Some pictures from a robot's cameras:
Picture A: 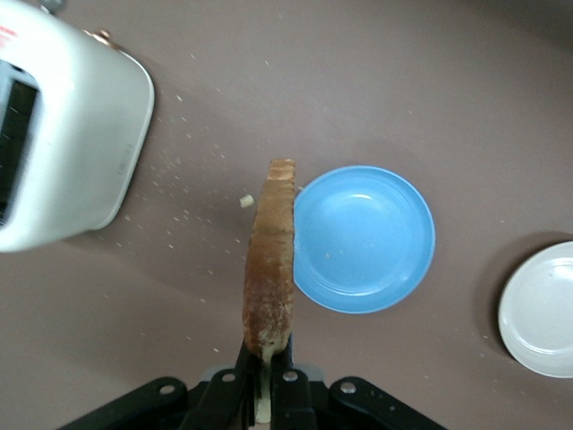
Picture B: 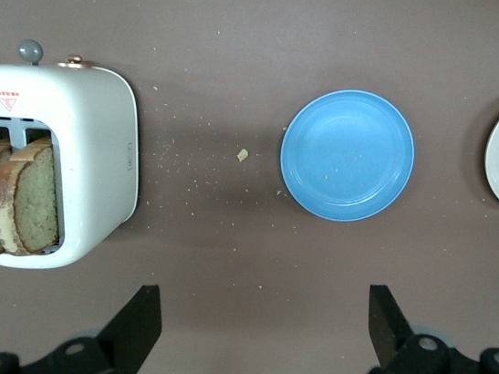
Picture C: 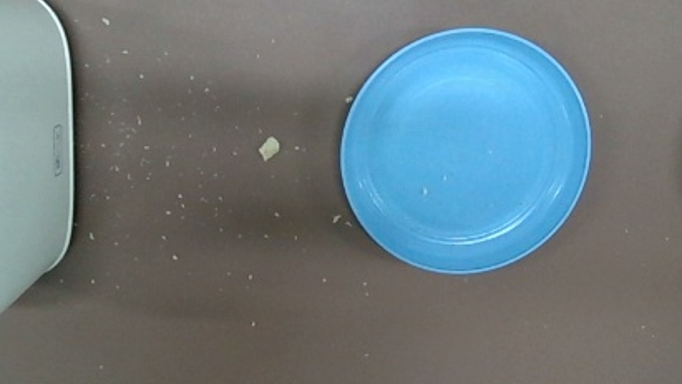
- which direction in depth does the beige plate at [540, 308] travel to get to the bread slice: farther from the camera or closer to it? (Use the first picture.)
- closer
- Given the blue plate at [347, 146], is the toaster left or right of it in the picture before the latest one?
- left
